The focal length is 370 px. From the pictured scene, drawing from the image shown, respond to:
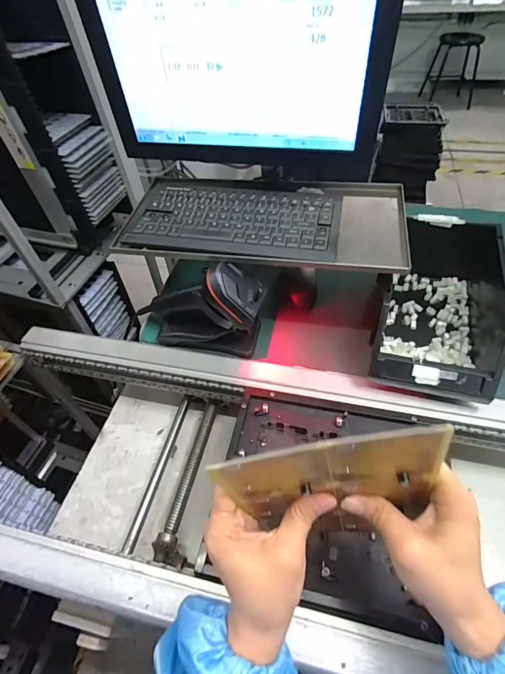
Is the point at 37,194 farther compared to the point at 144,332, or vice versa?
the point at 37,194

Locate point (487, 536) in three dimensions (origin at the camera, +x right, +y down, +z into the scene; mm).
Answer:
(316, 267, 495)

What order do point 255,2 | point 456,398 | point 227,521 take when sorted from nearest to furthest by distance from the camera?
point 227,521
point 255,2
point 456,398

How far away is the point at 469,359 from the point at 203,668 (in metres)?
0.477

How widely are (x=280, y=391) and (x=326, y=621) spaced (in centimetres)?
26.1

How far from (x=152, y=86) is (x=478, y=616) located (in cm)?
60.7

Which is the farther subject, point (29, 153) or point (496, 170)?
point (496, 170)

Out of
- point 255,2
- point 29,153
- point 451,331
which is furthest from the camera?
point 29,153

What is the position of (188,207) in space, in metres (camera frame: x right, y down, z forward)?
(-0.094, -0.191, 0.543)

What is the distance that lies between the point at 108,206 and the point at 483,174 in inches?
81.44

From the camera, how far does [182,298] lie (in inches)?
20.53

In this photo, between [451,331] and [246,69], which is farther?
[451,331]

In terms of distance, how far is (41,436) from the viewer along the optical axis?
1.115m

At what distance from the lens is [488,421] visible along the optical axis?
1.578ft

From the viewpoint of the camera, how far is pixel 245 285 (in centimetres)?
49.9

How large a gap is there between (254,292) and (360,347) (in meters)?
0.182

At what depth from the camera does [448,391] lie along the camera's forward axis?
478 millimetres

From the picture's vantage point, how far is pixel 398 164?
1.649 m

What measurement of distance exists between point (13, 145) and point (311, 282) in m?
0.542

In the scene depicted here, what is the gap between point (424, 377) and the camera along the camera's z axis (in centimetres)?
47.8

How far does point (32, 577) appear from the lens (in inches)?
15.66

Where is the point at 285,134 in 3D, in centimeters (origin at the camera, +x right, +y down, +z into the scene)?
(4.3, -26.0, 47.3)

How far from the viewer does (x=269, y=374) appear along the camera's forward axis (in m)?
0.546
